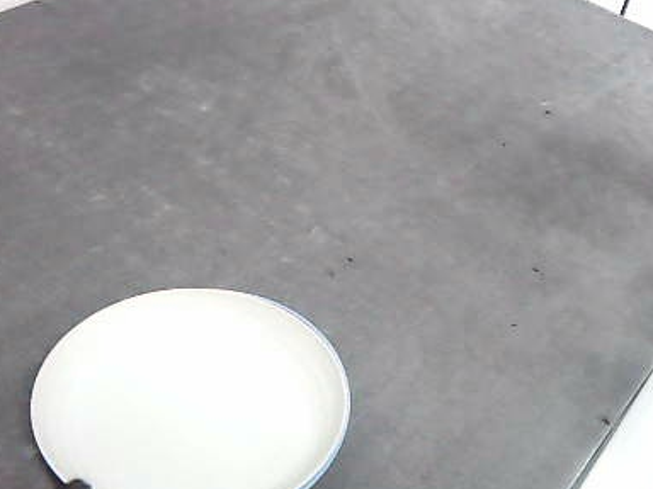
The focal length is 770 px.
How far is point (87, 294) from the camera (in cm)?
60.4
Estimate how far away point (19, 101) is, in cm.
75.6
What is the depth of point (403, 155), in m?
0.78
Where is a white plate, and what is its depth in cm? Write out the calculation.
Location: (193, 403)
Edge pixels: (31, 411), (347, 411)
Span in pixels = 347 - 31 = 316 px
True span: about 21.2 cm
Depth = focal length * true span / span in pixels = 770 * 21.2 / 316 = 51.7 cm
